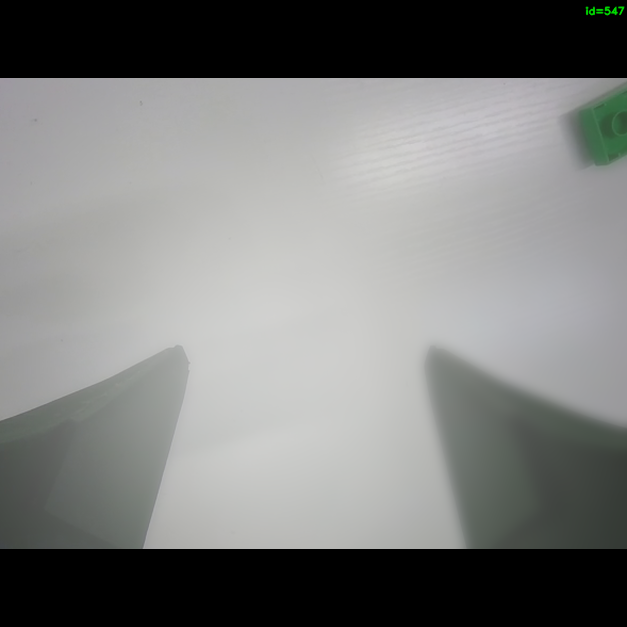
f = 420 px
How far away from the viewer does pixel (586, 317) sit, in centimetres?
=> Pixel (586, 317) sits about 24.8 centimeters away.
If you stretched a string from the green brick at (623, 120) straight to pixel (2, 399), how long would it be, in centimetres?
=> 36.9 centimeters
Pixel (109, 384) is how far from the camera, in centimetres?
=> About 11.1 centimeters.
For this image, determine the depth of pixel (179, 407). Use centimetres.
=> About 14.7 centimeters from the camera.
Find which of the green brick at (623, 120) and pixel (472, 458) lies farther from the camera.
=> That would be the green brick at (623, 120).
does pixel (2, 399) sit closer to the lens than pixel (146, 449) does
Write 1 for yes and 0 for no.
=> 0
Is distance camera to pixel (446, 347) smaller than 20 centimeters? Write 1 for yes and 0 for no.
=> 0
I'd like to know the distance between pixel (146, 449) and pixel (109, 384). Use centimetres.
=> Approximately 2.2 centimeters.
